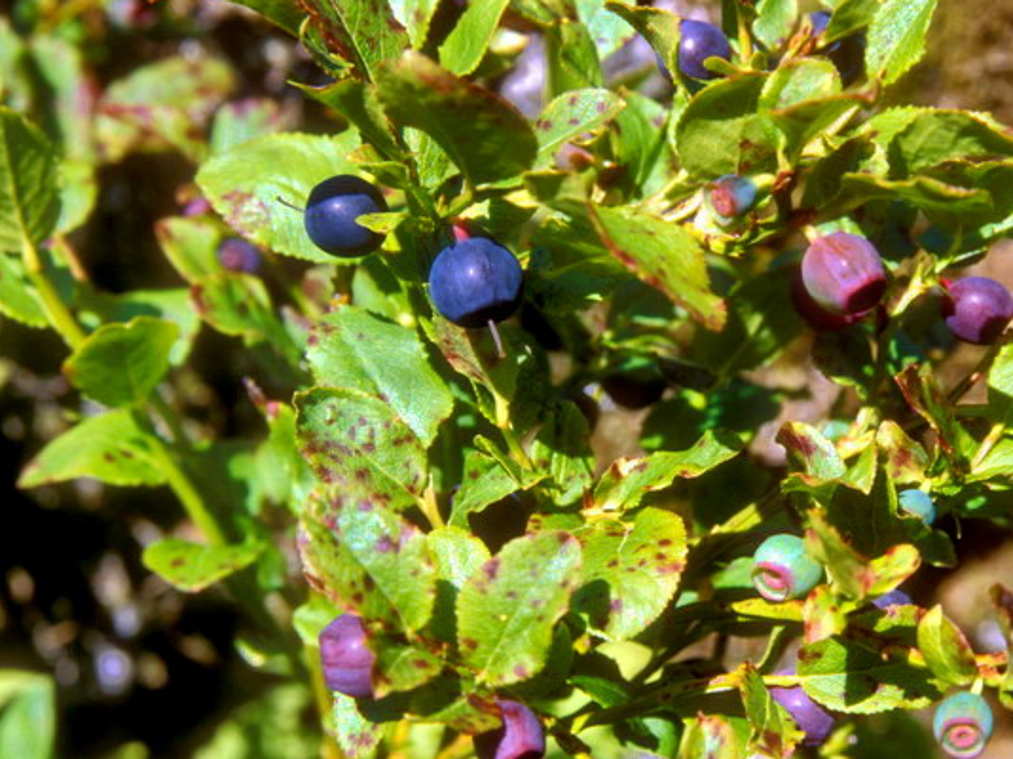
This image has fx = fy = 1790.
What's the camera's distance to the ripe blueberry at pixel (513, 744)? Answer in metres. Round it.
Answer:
0.16 metres.
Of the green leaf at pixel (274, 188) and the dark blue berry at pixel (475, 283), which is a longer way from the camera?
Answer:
The green leaf.
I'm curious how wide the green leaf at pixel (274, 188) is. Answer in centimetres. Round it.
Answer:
1 centimetre.
